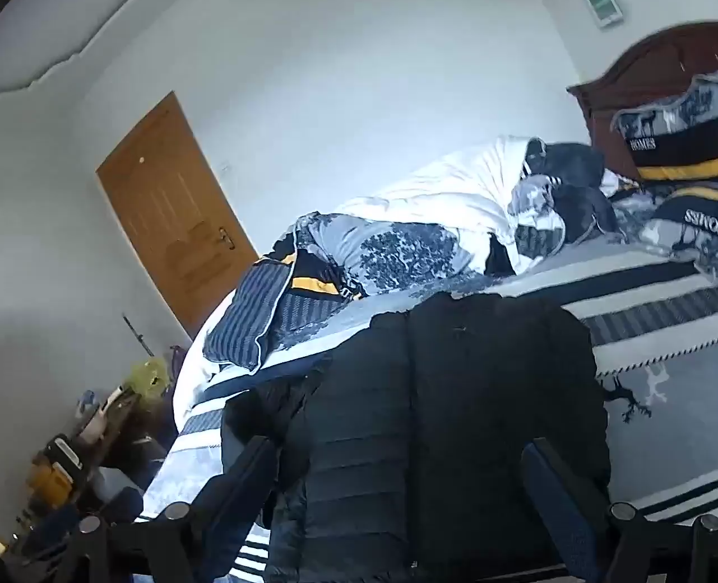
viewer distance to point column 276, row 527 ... 0.436 m
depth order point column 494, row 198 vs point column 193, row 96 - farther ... point column 193, row 96
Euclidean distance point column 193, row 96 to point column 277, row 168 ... 0.892 m
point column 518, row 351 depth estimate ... 0.506 m
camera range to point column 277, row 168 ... 2.112 m
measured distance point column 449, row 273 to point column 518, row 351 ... 0.521 m
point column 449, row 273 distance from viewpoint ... 1.006 m
